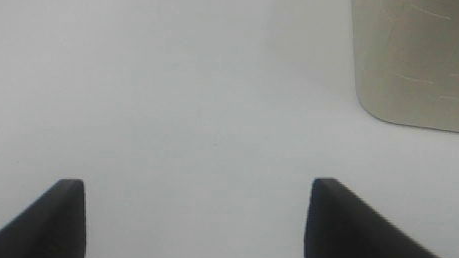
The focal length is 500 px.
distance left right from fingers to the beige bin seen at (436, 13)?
That's 6.5in right.

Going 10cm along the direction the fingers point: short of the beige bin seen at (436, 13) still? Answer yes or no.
Yes.

